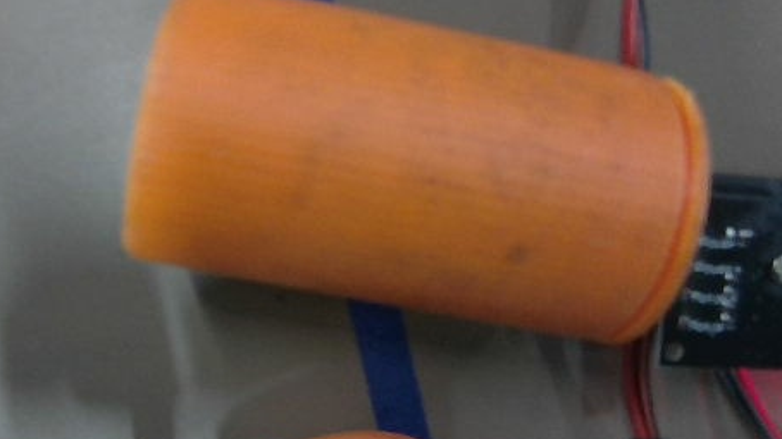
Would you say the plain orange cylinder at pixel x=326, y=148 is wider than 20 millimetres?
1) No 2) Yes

2) Yes

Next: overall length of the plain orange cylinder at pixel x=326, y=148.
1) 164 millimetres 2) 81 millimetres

2) 81 millimetres

